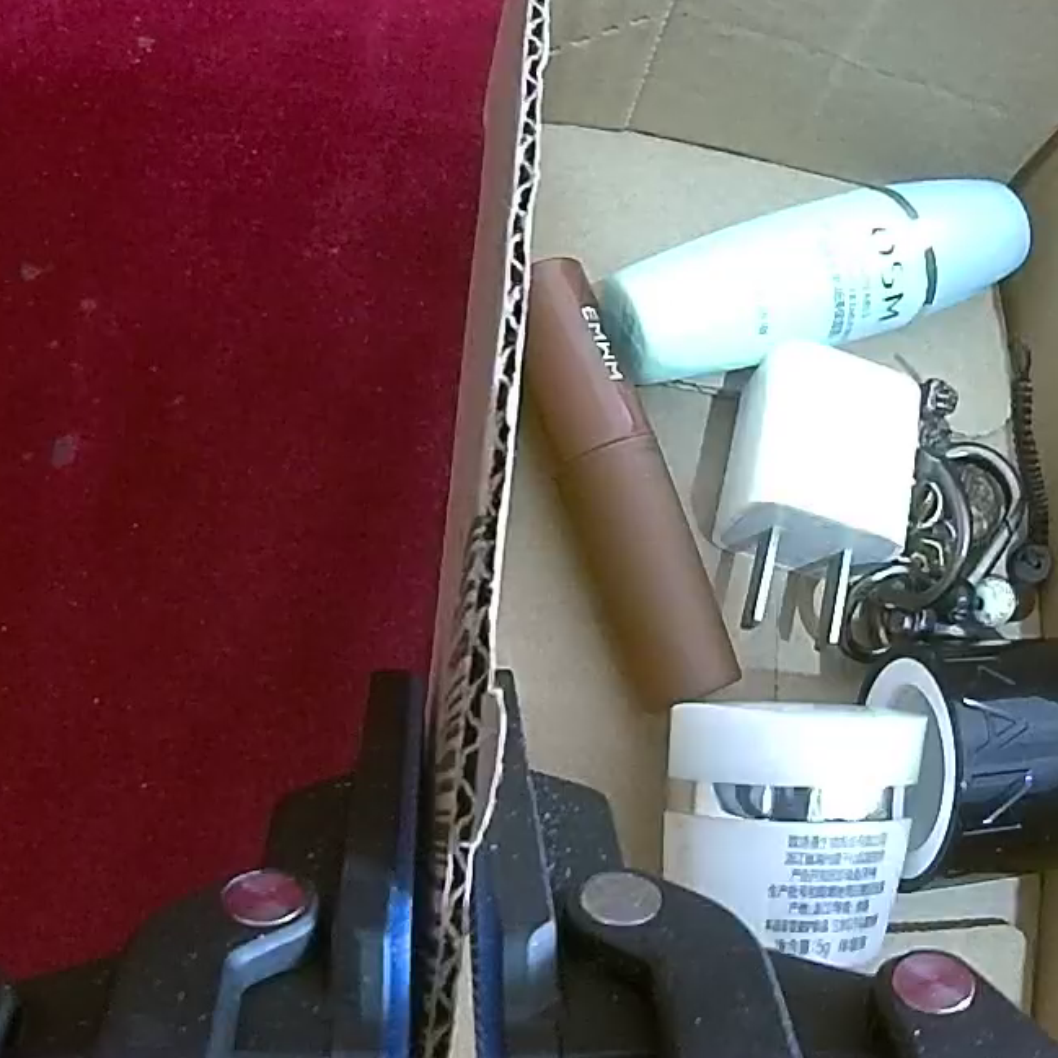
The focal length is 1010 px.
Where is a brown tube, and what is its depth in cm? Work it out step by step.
Position in the image: (615, 481)
Edge pixels: (565, 500), (664, 463)
Size in pixels = sqrt((664 - 565)**2 + (500 - 463)**2) = 106 px
True size ~ 1.6 cm
Distance = focal length * true size / size in pixels = 1010 * 1.6 / 106 = 15.2 cm
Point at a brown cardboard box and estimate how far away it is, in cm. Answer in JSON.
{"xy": [714, 48], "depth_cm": 16.7}
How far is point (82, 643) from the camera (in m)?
0.15
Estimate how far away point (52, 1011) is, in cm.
6.9
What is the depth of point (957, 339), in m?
0.18
